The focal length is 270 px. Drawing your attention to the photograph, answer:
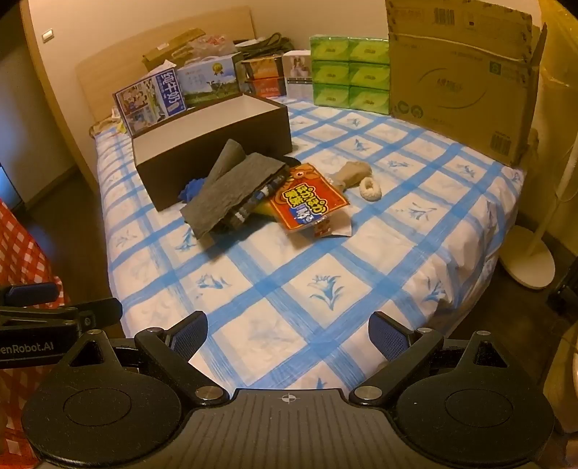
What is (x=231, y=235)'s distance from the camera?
44.3 centimetres

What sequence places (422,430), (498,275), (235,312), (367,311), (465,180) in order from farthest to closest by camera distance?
(498,275)
(465,180)
(235,312)
(367,311)
(422,430)

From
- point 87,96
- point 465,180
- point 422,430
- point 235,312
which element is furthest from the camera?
point 87,96

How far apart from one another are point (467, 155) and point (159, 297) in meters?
0.713

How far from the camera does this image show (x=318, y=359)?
28.1cm

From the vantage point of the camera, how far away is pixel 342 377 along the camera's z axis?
26.6cm

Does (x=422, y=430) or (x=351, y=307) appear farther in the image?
(x=351, y=307)

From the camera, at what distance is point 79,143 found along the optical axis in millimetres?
1392

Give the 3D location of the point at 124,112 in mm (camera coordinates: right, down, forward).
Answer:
(-666, -511, 878)

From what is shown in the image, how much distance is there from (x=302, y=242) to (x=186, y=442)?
380 mm

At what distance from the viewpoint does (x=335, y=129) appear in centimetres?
69.0

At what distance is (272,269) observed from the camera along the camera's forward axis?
383 mm

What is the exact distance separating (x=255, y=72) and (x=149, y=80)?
1.457ft

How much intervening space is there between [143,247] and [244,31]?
200.8 centimetres

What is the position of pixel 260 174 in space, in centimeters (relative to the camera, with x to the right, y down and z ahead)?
(-4.6, -10.0, 44.0)

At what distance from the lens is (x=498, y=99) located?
0.424 meters

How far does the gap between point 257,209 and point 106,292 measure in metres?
1.060

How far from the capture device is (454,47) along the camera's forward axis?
0.433 metres

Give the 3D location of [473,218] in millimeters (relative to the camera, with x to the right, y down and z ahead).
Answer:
(319, -32, 393)

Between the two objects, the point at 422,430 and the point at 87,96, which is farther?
the point at 87,96

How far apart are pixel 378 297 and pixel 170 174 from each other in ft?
1.428

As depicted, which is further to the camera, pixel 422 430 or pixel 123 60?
pixel 123 60

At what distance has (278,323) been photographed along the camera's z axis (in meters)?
0.320
